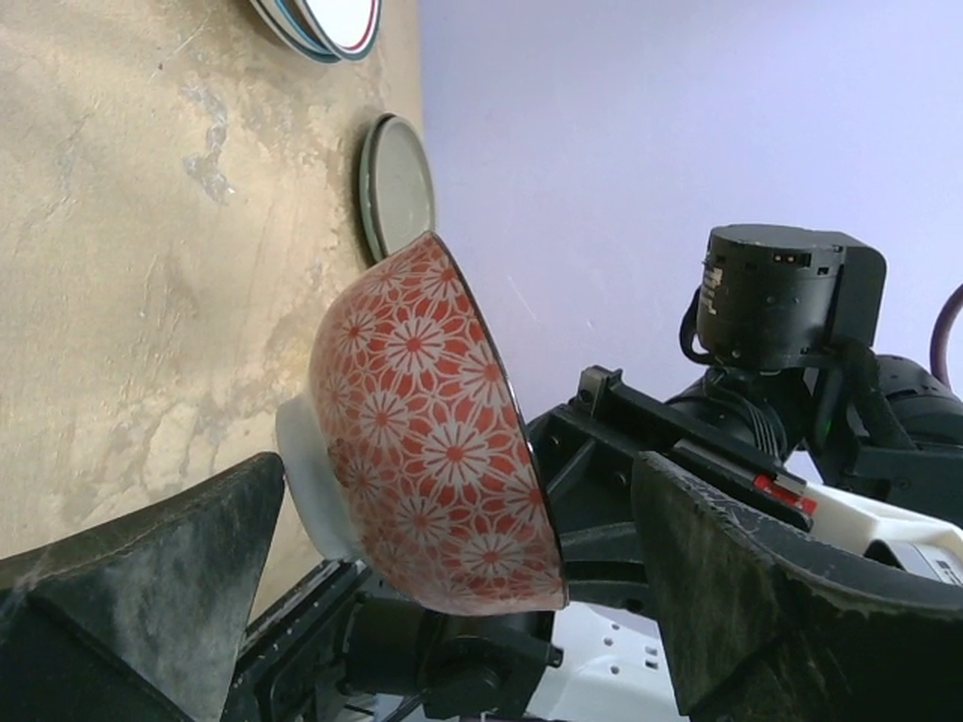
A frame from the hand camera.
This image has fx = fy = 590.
In the image, the sideways direction away from the grey plate at column 402, row 191 for the gripper is right.
the bowl at column 423, row 436 is the destination; in depth from the camera, the grey plate at column 402, row 191 goes closer
